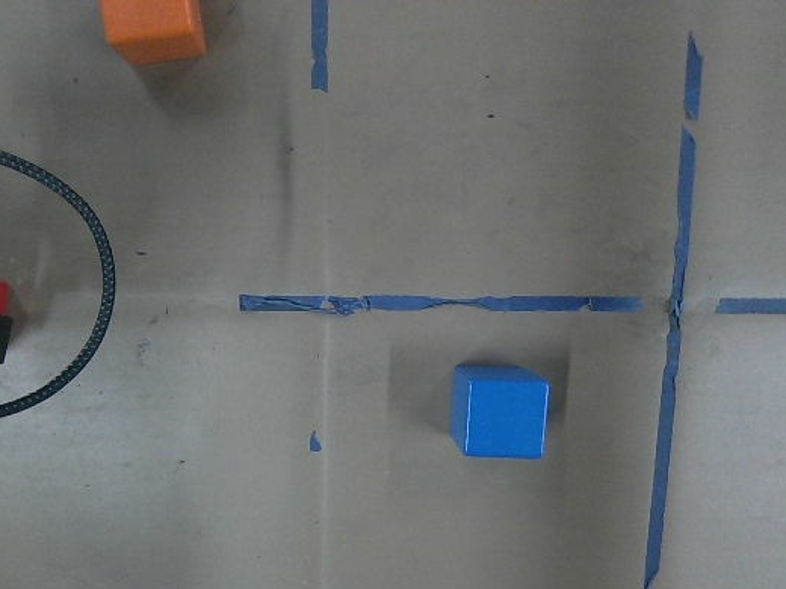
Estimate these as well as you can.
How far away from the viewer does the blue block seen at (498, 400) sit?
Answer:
Around 420 mm.
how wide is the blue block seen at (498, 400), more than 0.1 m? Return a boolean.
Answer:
false
